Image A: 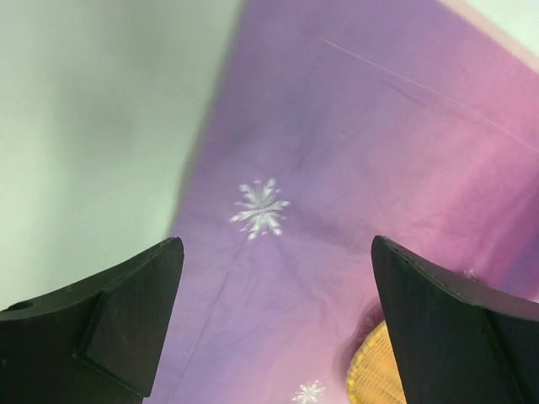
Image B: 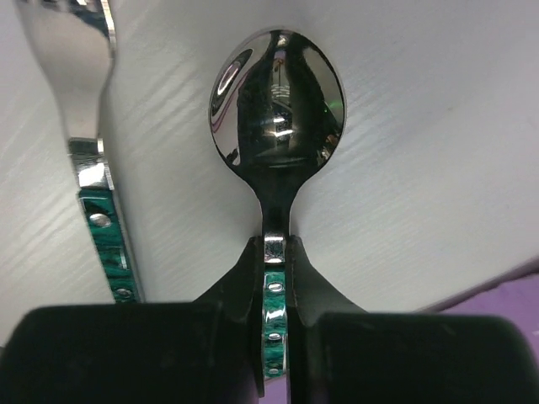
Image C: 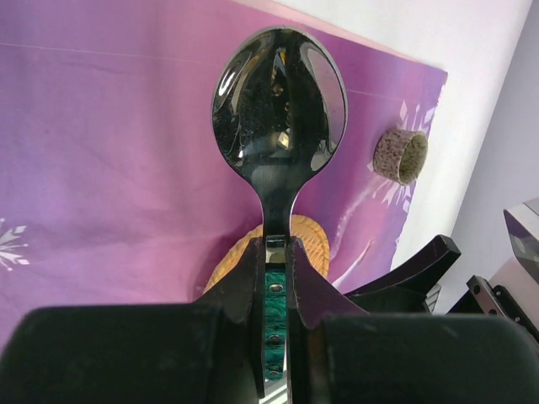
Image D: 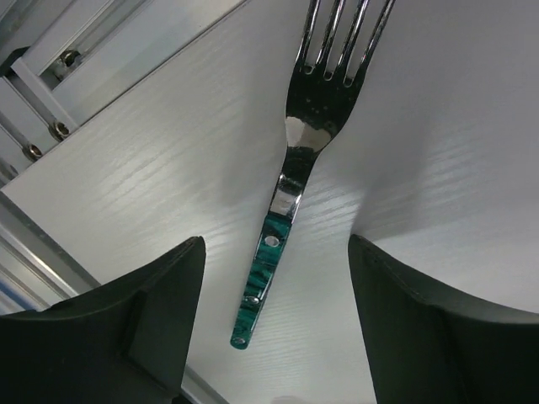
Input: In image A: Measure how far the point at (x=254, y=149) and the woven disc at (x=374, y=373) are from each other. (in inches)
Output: About 10.4 in, straight-line.
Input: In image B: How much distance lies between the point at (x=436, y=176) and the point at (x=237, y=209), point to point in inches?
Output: I get 3.2 in.
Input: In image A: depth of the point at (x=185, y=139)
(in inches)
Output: 7.6 in from the camera.
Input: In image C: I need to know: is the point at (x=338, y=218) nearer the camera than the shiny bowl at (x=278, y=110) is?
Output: no
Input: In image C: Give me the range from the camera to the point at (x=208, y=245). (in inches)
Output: Maybe 11.6 in.
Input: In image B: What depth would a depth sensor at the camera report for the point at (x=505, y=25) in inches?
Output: It's 3.8 in away.
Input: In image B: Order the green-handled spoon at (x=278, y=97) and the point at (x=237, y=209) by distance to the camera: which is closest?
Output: The closer one is the green-handled spoon at (x=278, y=97).
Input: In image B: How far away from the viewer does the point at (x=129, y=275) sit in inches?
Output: I'd estimate 5.6 in.
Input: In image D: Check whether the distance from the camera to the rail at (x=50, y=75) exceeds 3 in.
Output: yes
